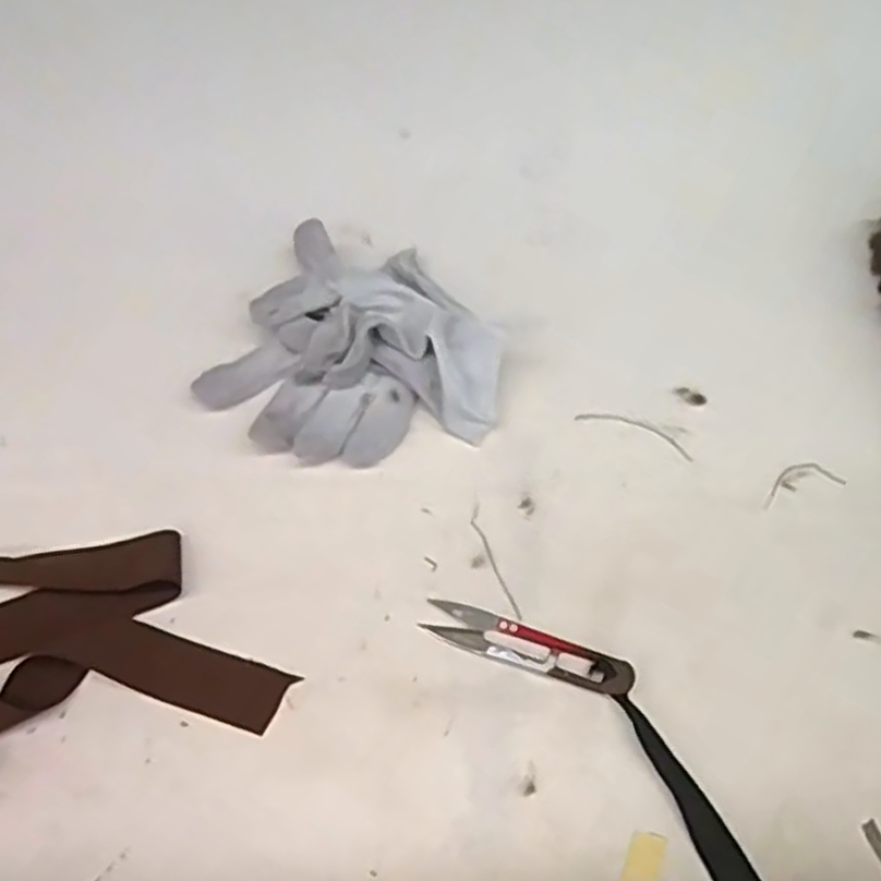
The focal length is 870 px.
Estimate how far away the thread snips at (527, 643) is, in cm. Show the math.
Opposite edges: (430, 604), (635, 676)
Actual size ≈ 10.2 cm
Apparent size = sqrt((635 - 430)^2 + (676 - 604)^2) = 217 px
Depth = focal length * actual size / apparent size = 870 * 10.2 / 217 = 40.9 cm
